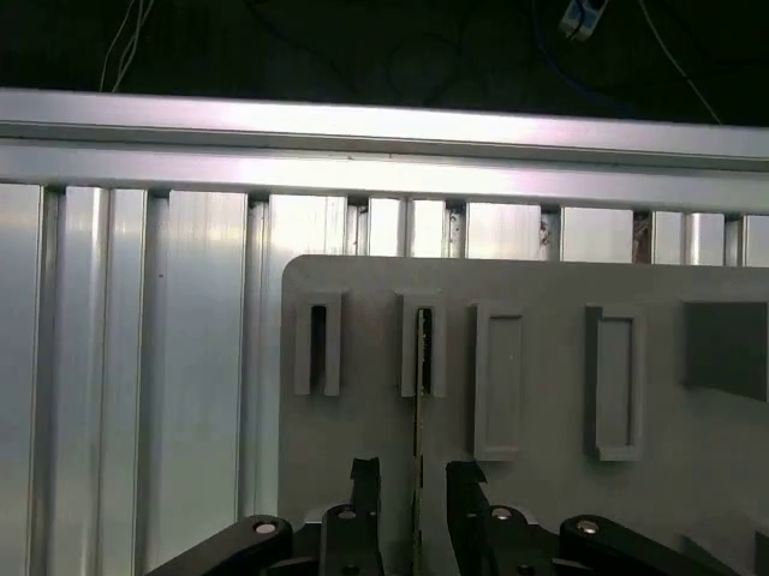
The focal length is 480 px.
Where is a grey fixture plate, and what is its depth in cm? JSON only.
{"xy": [692, 467], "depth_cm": 19.0}
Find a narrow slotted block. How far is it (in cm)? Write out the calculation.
Pixel: (498, 321)
Edge pixels: (497, 460), (498, 304)
Size in pixels = sqrt((498 - 497)^2 + (460 - 304)^2) = 156 px
Physical size: about 5.7 cm
Depth = focal length * physical size / size in pixels = 480 * 5.7 / 156 = 17.5 cm
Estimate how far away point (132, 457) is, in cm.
18.7
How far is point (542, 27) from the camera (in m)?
1.033
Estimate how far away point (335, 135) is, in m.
0.191
